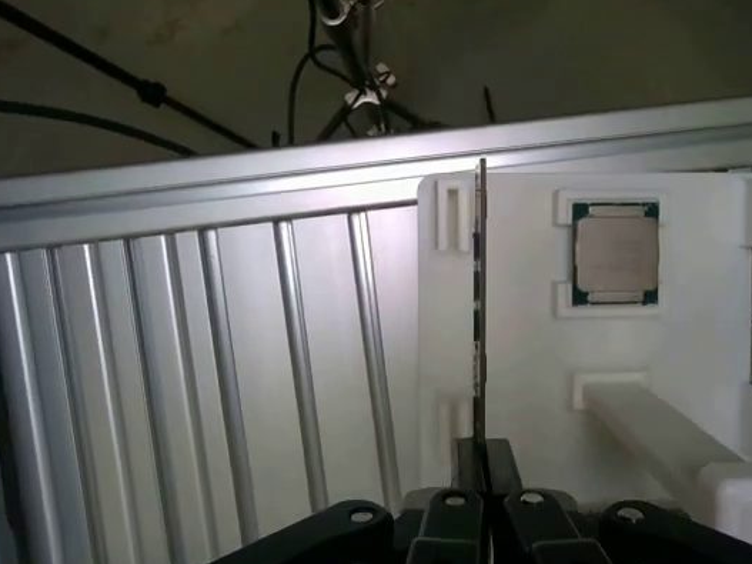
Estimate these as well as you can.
- How far should the jaws open to grab the processor at (614, 253)?
- about 1.7 inches
- please estimate depth for the white holder at (527, 351)
- about 11.6 inches
- What is the depth value of the processor at (614, 253)?
- about 11.2 inches
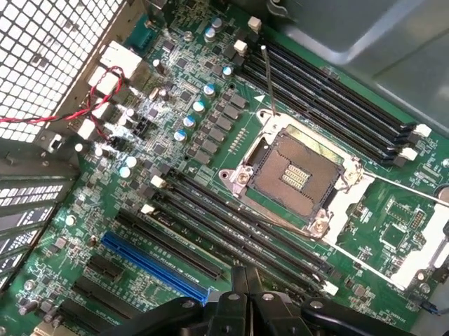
- How far should the jaws open to grab the bare processor socket at (295, 171)?
- about 2.3 inches
- please estimate depth for the bare processor socket at (295, 171)
- about 8.6 inches
